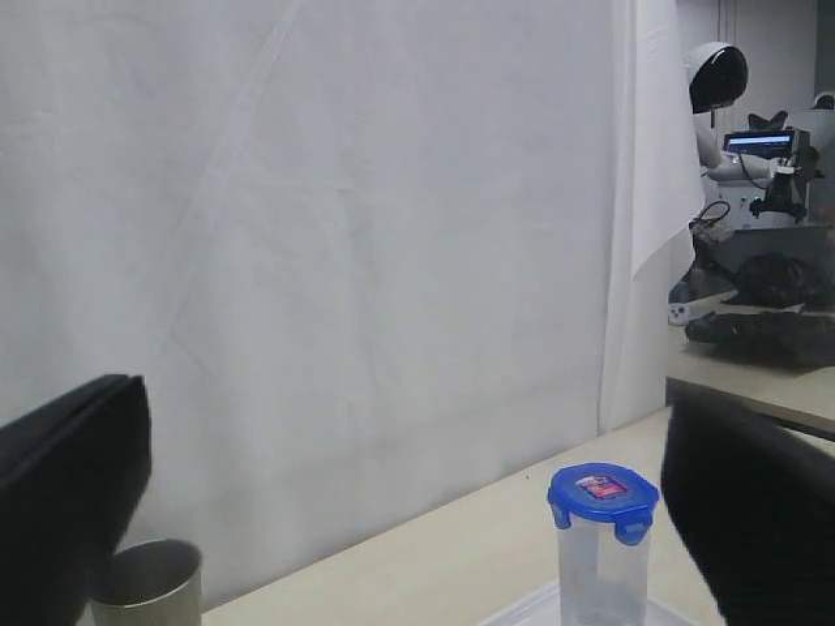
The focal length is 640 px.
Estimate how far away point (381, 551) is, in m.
0.78
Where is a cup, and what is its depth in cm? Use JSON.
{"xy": [149, 583], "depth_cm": 54.8}
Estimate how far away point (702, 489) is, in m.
0.10
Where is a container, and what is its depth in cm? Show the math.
Location: (602, 502)
Opposite edges: (559, 544), (649, 544)
Apparent size = 649 - 559 = 90 px
Real size ≈ 7.3 cm
Depth = focal length × real size / apparent size = 640 × 7.3 / 90 = 51.9 cm
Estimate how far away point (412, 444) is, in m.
0.85
